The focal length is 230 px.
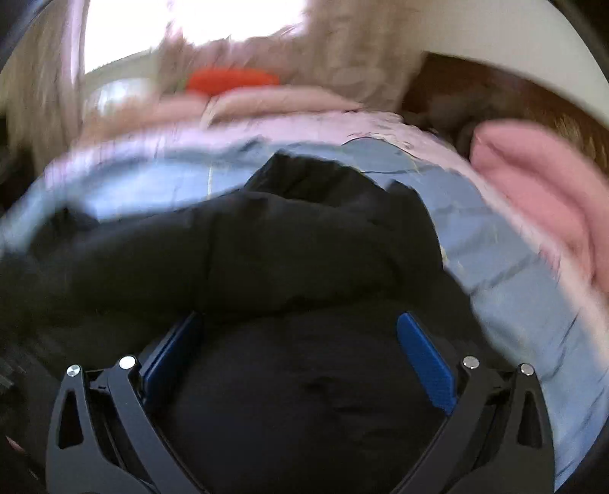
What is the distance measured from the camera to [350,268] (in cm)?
13.6

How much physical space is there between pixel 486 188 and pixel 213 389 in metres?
0.699

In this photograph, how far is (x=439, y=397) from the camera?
60 mm

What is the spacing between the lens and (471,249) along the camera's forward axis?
0.275 meters

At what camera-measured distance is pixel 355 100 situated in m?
1.185

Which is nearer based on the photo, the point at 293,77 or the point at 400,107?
the point at 293,77

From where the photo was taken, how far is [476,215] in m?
0.353

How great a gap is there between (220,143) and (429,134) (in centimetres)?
90.9

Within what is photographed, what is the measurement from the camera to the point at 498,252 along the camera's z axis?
27.5 centimetres

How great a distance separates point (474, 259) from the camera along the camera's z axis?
10.23 inches

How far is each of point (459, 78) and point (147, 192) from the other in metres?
1.564

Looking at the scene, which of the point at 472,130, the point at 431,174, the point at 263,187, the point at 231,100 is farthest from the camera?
the point at 231,100

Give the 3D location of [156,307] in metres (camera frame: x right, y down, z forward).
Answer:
(-0.077, 0.032, 0.105)

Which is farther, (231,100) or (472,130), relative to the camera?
(231,100)

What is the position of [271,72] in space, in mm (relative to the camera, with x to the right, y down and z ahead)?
(-161, -957, 1005)

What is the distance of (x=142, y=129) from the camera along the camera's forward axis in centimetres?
71.0

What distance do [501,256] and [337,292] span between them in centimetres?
32.6
